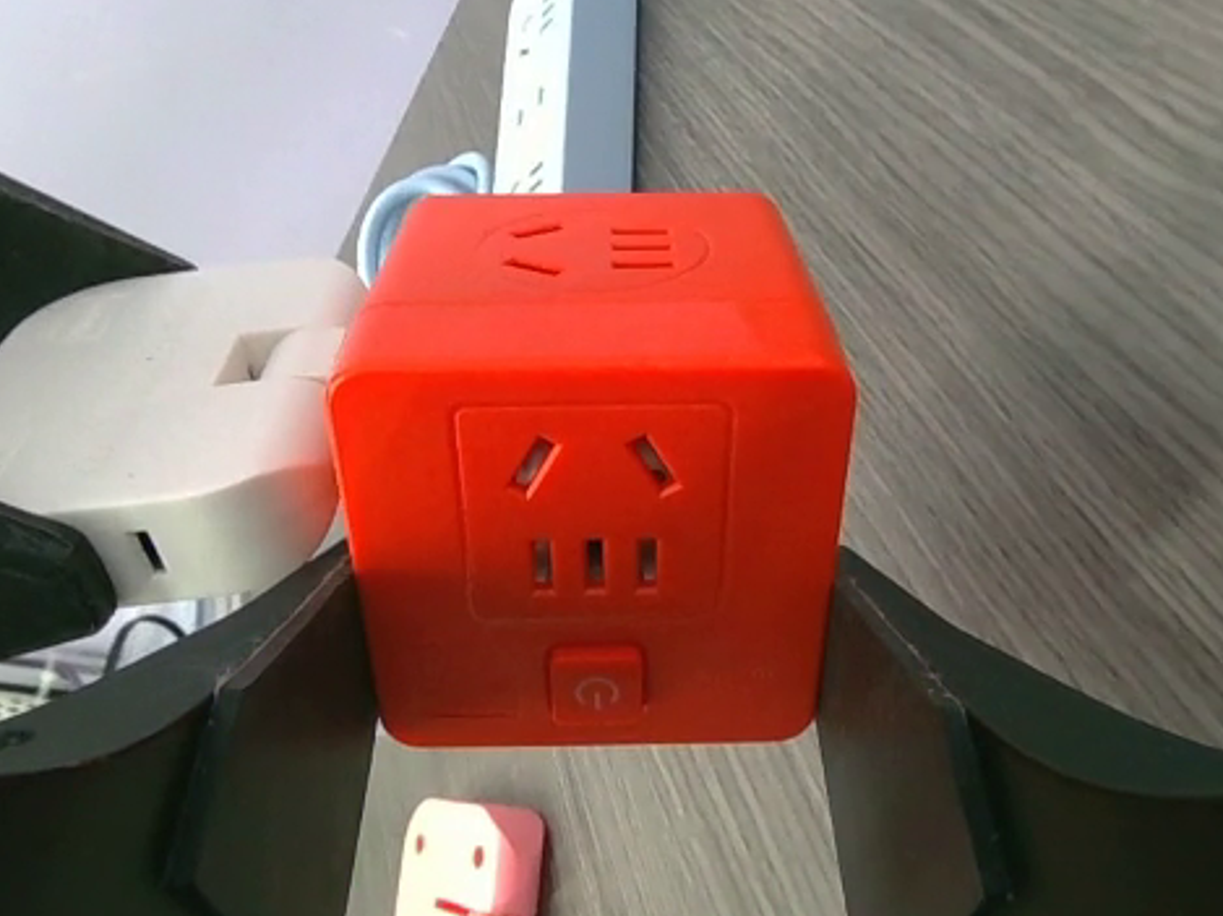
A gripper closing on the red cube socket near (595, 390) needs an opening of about 5.7 centimeters.
